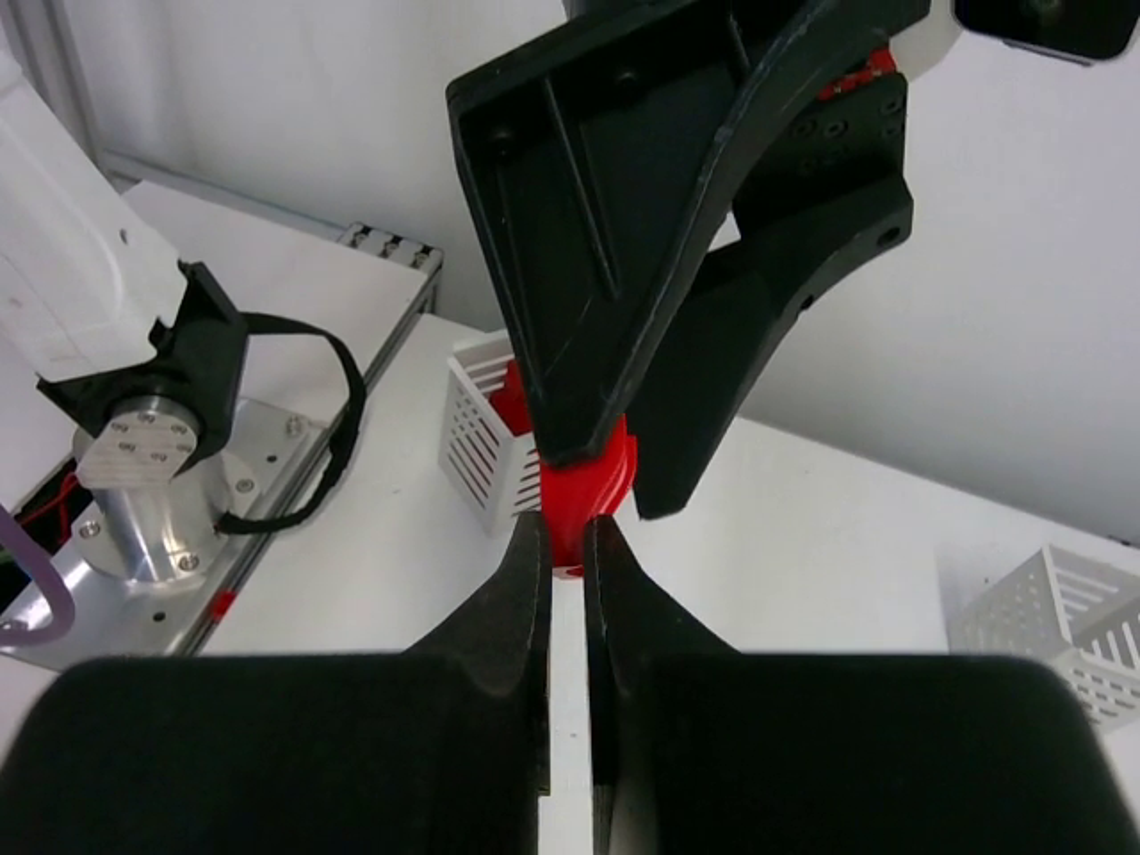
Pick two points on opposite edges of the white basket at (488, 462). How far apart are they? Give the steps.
Actual size ≈ 12.4 cm
Opposite edges: (460, 345), (506, 530)
Apparent size = √((506 − 460)² + (530 − 345)²) = 191 px
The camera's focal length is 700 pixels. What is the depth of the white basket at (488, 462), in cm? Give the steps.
Depth = focal length × actual size / apparent size = 700 × 12.4 / 191 = 45.4 cm
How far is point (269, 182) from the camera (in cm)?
67.4
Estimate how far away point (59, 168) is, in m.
0.254
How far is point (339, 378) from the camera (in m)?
0.523
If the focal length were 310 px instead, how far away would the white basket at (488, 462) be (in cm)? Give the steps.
Depth = focal length × actual size / apparent size = 310 × 12.4 / 191 = 20.1 cm
